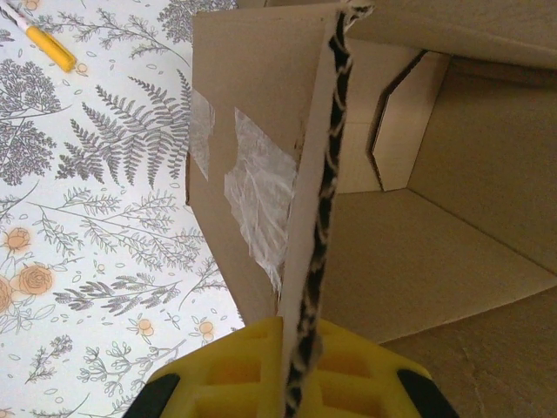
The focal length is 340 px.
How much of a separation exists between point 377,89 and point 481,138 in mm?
94

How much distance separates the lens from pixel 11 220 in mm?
298

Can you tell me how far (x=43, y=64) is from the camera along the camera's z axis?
29.3 centimetres

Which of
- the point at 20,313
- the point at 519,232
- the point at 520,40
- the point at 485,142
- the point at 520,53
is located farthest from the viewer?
the point at 20,313

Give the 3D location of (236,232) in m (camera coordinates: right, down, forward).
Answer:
(-0.021, 0.011, 0.155)

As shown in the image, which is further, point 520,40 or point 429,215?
point 429,215

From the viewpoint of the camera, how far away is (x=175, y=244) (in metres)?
0.32

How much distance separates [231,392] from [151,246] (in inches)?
11.21

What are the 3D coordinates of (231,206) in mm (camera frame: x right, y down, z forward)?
(-23, -1, 159)

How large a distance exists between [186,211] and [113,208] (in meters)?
0.07

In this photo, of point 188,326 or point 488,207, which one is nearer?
point 488,207

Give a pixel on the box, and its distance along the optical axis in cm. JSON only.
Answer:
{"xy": [435, 244], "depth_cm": 24.8}

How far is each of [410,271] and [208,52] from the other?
0.583 feet

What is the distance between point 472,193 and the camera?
277 millimetres

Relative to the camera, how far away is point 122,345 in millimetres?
321

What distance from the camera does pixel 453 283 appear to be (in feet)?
0.69

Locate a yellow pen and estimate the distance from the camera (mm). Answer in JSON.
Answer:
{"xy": [48, 47], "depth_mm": 285}

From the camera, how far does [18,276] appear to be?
0.30 meters

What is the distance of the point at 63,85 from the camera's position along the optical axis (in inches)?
11.70
